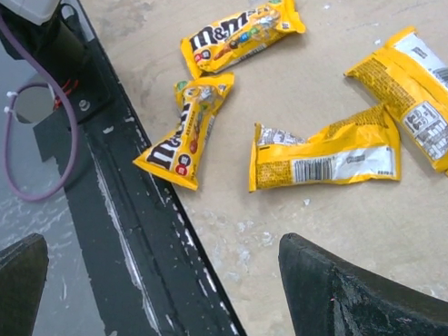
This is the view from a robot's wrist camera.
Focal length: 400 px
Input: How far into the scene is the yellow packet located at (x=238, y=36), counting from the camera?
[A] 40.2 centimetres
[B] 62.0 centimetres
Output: A
